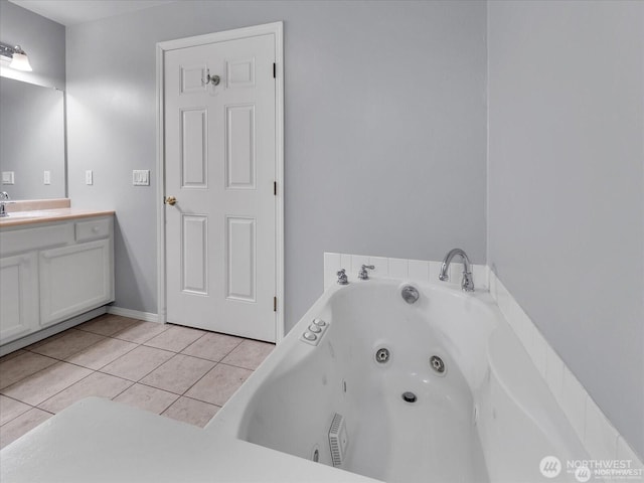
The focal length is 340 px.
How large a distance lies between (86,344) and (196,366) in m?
0.90

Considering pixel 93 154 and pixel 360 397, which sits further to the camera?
pixel 93 154

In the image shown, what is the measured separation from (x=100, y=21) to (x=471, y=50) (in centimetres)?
276

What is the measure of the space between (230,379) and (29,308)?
4.74ft

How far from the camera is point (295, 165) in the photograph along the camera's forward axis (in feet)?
7.03

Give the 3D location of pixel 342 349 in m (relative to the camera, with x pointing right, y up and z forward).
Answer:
(0.09, -0.47, 1.48)

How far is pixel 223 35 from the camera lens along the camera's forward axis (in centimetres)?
224

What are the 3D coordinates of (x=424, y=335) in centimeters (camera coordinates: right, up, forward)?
(49, -45, 163)

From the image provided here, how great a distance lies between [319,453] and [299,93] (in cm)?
190

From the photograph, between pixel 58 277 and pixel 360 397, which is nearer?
pixel 360 397

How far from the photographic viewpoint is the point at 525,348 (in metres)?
1.08

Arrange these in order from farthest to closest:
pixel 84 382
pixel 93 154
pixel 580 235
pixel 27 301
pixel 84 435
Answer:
pixel 93 154, pixel 27 301, pixel 84 382, pixel 580 235, pixel 84 435

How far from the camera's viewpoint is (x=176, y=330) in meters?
2.50

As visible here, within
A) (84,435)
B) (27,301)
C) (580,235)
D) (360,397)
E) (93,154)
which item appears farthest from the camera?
(93,154)

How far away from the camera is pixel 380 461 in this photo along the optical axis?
1.16 metres

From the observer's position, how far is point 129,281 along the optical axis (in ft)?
8.95

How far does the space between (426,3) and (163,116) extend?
1870mm

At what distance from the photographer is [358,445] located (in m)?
1.23

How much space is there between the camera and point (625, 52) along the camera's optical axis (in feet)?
1.83

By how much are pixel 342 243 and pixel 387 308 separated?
0.54 metres

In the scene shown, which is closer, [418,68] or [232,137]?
[418,68]

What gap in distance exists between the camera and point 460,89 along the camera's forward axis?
5.82 ft

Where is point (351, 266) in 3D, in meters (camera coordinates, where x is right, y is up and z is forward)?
(0.18, -0.15, 2.06)
